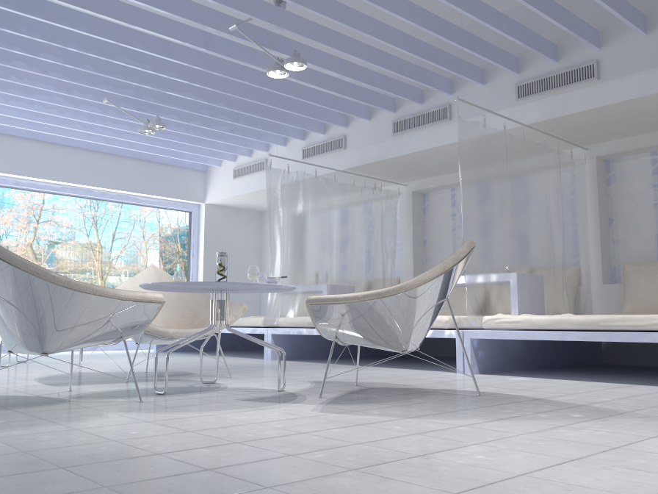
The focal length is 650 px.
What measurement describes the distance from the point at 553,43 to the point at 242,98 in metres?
2.79

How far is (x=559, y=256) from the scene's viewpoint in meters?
5.53

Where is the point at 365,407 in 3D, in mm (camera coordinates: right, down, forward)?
(149, 658, 2686)

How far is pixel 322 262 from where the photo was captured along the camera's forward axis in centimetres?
669

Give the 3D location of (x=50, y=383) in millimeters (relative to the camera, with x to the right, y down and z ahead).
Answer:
(-1580, 772, 3702)

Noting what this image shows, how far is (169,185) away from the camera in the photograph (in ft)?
28.6

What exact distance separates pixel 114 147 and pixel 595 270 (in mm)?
5802

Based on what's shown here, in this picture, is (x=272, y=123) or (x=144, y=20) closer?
(x=144, y=20)

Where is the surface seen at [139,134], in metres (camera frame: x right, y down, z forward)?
(-2.24, -1.32, 7.67)

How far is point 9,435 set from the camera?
6.51 feet

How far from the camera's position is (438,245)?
7536 mm

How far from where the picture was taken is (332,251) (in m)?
6.73

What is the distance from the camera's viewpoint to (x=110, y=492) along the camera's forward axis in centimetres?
132

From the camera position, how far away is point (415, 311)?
3.00 meters

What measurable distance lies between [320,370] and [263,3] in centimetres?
266

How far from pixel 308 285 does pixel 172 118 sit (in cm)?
226

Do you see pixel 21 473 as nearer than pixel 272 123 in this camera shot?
Yes

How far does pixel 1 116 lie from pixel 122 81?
1.83 meters

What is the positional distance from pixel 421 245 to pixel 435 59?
2.80 meters

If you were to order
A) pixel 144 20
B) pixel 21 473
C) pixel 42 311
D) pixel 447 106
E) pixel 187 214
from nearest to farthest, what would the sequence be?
pixel 21 473, pixel 42 311, pixel 144 20, pixel 447 106, pixel 187 214

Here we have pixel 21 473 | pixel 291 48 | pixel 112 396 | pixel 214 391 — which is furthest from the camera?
pixel 291 48

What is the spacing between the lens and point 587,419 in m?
2.38
